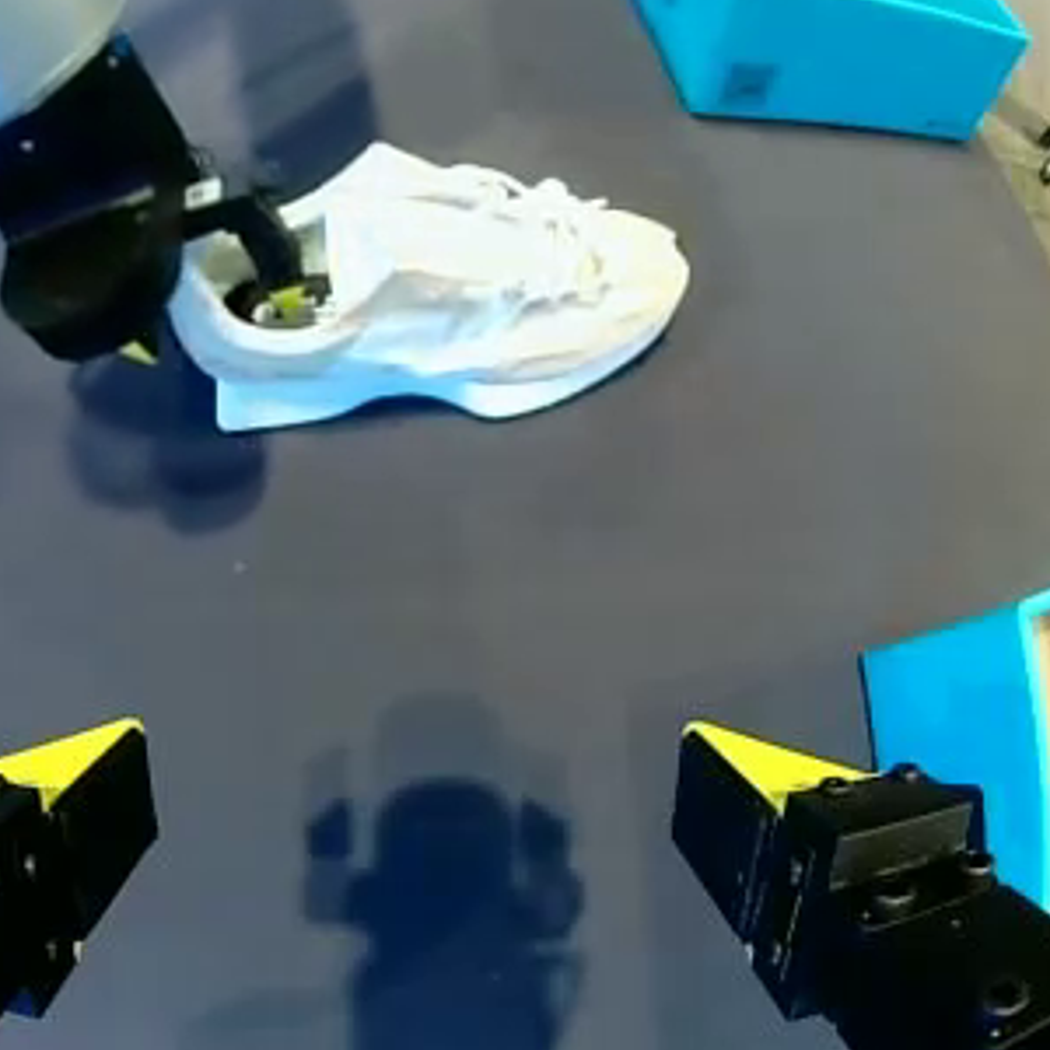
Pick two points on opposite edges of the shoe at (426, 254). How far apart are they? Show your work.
True span ≈ 12.4 cm
Edges: (421, 163), (434, 397)
Span in the image = √((434 − 421)² + (397 − 163)²) = 234 px
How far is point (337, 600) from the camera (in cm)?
38.3
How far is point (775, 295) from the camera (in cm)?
44.0
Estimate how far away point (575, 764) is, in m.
0.348
